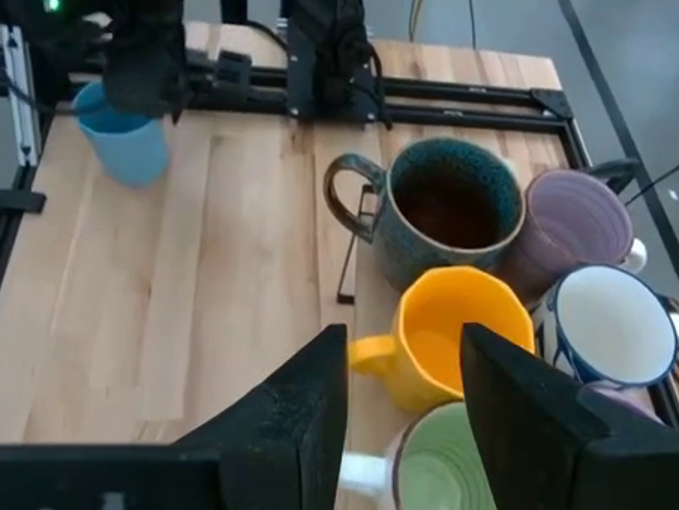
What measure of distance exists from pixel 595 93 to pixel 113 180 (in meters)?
2.199

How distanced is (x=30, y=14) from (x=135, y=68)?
81 mm

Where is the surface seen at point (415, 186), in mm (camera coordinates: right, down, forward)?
(59, -52, 371)

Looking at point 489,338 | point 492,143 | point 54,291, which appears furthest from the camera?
point 492,143

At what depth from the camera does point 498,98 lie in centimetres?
75.6

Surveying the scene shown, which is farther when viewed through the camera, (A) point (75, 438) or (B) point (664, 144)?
(B) point (664, 144)

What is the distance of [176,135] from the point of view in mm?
655

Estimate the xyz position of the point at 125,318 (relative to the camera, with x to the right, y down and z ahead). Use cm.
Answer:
(-22.7, 6.8, 52.4)

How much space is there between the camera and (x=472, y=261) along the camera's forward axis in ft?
1.045

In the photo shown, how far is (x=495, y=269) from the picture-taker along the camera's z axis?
1.237 ft

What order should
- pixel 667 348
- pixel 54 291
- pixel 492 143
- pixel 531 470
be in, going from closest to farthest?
1. pixel 531 470
2. pixel 667 348
3. pixel 54 291
4. pixel 492 143

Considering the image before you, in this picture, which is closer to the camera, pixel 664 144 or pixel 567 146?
pixel 567 146

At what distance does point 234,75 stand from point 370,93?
0.834 ft

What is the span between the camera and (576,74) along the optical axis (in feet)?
7.173

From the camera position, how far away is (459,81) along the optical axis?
30.40 inches

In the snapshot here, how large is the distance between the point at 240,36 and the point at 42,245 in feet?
1.381

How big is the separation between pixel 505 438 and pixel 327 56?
0.619 meters

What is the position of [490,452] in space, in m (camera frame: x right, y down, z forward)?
(0.028, 0.036, 0.087)

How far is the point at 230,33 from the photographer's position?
75.2 centimetres

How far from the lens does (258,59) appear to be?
0.732 meters

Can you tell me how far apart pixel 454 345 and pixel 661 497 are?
0.317m

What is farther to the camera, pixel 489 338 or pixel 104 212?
pixel 104 212

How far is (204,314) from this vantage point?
0.538 metres
